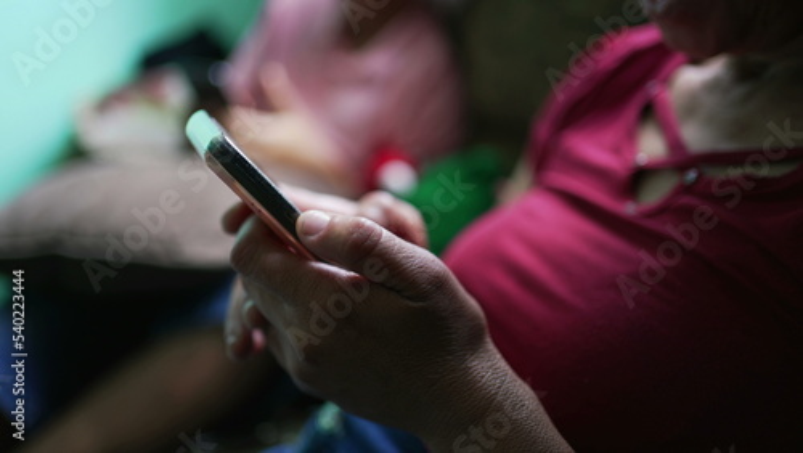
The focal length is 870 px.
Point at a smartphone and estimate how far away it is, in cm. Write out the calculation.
Position in the image: (244, 179)
Opposite edges: (190, 118), (315, 259)
Size in pixels = sqrt((315 - 190)^2 + (259 - 118)^2) = 188 px
Physical size: about 9.5 cm
Depth = focal length * physical size / size in pixels = 870 * 9.5 / 188 = 44.0 cm
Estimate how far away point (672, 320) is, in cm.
49.3
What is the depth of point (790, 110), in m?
0.528
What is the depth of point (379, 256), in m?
0.428
